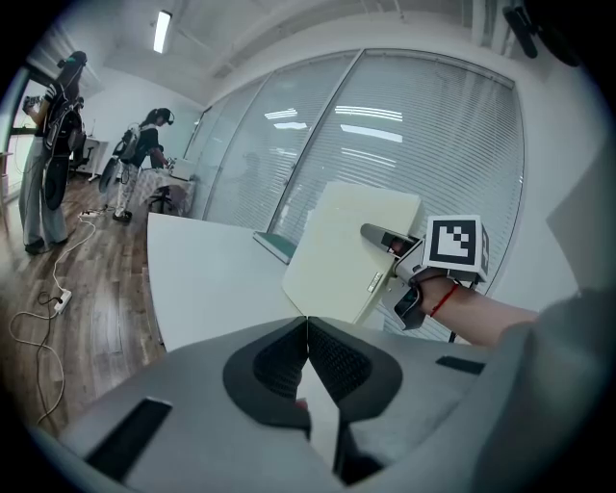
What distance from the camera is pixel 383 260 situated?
225mm

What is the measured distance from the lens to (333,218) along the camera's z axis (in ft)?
1.04

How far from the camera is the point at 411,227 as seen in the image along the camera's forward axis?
0.20m

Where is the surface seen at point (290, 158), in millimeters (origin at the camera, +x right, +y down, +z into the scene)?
(-109, -535, 798)

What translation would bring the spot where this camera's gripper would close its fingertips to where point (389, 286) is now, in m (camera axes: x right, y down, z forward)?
(0.118, 0.009, 0.095)

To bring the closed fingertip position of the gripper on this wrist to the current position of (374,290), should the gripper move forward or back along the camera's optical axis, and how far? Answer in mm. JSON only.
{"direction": "forward", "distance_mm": 116}

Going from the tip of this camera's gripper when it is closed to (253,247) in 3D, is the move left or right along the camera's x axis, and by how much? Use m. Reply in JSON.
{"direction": "left", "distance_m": 0.233}

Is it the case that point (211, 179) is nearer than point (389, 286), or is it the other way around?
point (389, 286)

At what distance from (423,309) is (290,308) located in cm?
27.5

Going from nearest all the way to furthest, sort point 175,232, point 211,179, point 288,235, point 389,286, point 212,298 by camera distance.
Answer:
point 389,286, point 212,298, point 175,232, point 288,235, point 211,179

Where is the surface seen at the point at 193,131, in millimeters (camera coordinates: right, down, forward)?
(-2732, -2760, 2383)

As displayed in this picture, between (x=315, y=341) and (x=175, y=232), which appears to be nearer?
(x=315, y=341)

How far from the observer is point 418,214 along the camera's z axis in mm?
202

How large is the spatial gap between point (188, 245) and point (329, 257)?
408 millimetres

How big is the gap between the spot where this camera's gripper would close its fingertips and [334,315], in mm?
183

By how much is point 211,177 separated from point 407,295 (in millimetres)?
1961

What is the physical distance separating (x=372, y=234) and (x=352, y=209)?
3.12 inches

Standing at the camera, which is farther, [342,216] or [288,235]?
[288,235]

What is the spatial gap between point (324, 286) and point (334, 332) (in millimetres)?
222

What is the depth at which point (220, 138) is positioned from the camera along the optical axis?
4.582 ft

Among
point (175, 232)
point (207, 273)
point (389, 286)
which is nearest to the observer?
point (389, 286)

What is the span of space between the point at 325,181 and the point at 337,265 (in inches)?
21.21

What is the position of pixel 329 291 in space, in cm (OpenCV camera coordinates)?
(4.4, 9.2, 28.8)

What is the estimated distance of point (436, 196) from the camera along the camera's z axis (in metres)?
0.44

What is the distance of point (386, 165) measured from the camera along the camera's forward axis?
539mm

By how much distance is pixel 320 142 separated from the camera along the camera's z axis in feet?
2.31

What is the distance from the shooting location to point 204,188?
1501 mm
